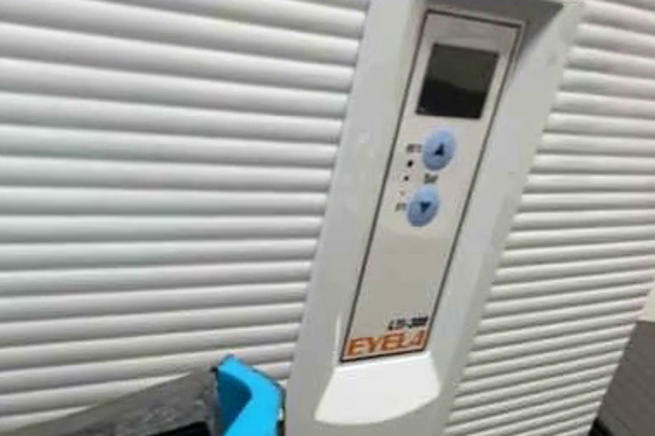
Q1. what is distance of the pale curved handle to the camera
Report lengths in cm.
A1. 27.6

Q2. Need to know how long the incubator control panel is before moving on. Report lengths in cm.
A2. 11.3

